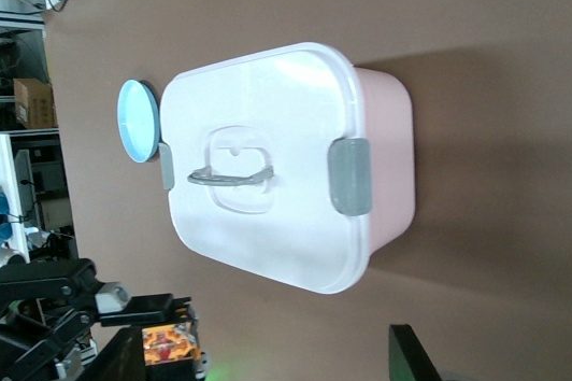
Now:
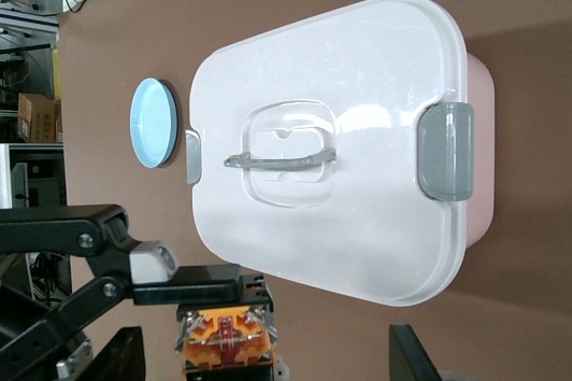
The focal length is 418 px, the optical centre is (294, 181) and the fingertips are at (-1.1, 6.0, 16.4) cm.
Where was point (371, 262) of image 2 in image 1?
[303, 260]
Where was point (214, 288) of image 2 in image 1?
[151, 314]
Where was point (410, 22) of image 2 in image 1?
[318, 69]
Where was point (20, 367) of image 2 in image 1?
[33, 368]
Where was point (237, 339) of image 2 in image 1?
[169, 344]
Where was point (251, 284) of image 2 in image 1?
[179, 307]
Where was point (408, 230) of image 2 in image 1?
[326, 237]
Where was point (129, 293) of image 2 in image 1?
[97, 319]
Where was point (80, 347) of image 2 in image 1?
[71, 351]
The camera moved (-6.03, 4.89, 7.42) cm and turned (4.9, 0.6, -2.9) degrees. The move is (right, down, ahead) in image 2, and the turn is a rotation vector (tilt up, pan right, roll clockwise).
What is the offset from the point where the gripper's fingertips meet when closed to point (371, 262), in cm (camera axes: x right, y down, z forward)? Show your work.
Match in image 1: (303, 260)
Lens distortion: small
With the camera's turn undone = (303, 260) rotated by (-4.9, -0.6, 2.9) degrees = (294, 298)
Parallax in x = 294 - 371 = -77 px
Pixels from centre = 294 - 294 = 0 px
Depth = (focal length × move right - pixels from centre × move ahead) / parallax = (418 × (-6.03) - 0 × 7.42) / (-77) = (-2520.54 - 0) / (-77) = -2520.54 / (-77) = 32.7 cm
Right of the camera = (x - centre x) × depth / focal length = (371 - 294) × 32.7 / 418 = 6.0 cm
Down from the camera = (y - centre y) × depth / focal length = (262 - 181) × 32.7 / 418 = 6.3 cm
From the fingertips = (right, down, depth) - fingertips = (6.0, 6.3, 32.7) - (-1.1, 6.0, 16.4) = (7.1, 0.3, 16.3) cm
Between the fingers? no
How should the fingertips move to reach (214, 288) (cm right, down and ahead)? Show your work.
Match in image 1: (151, 314)
Lens distortion: small
With the camera's turn undone = (151, 314) rotated by (-4.9, -0.6, 2.9) degrees = (134, 347)
Parallax in x = 134 - 214 = -80 px
Pixels from centre = 134 - 294 = -160 px
Depth = (focal length × move right - pixels from centre × move ahead) / parallax = (418 × (-6.03) - (-160) × 7.42) / (-80) = (-2520.54 - (-1187.2)) / (-80) = -1333.34 / (-80) = 16.7 cm
Right of the camera = (x - centre x) × depth / focal length = (214 - 294) × 16.7 / 418 = -3.2 cm
Down from the camera = (y - centre y) × depth / focal length = (288 - 181) × 16.7 / 418 = 4.3 cm
From the fingertips = (right, down, depth) - fingertips = (-3.2, 4.3, 16.7) - (-1.1, 6.0, 16.4) = (-2.1, -1.7, 0.3) cm
Between the fingers? maybe
